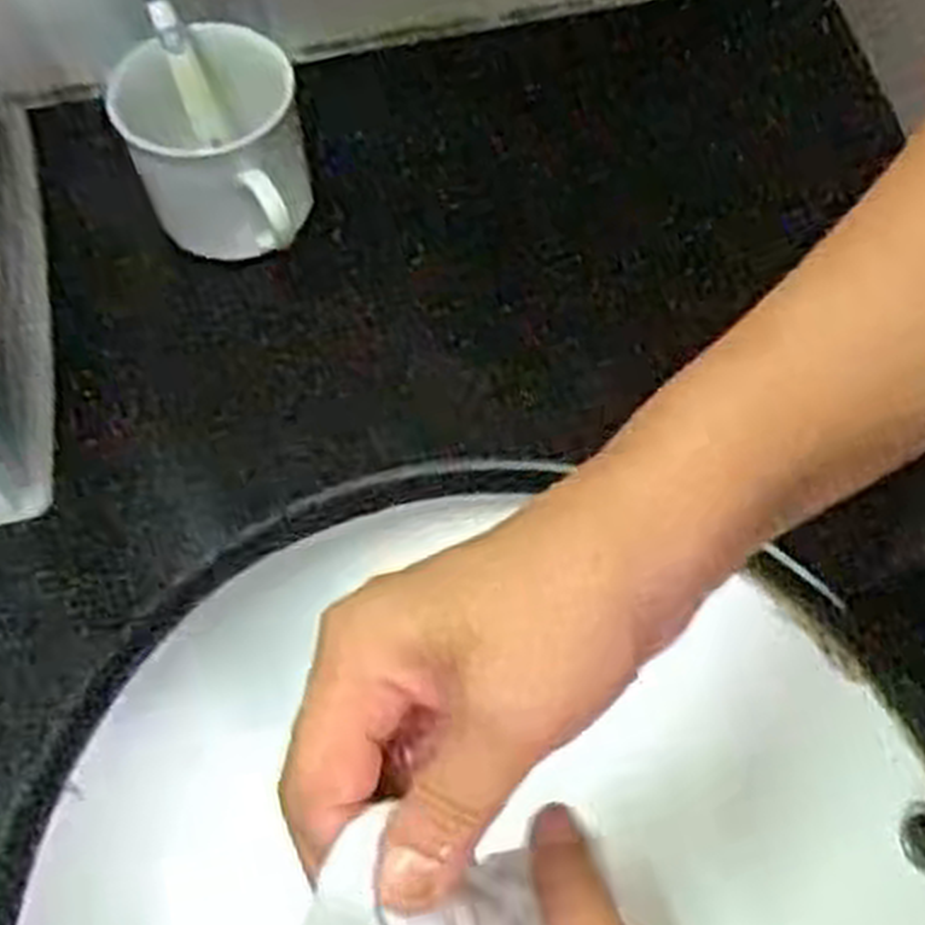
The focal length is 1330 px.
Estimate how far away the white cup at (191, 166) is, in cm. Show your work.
Opposite edges: (209, 22), (209, 262)
True span ≈ 10.6 cm
Apparent span = 262 - 22 = 240 px
Depth = focal length × true span / apparent span = 1330 × 10.6 / 240 = 58.7 cm
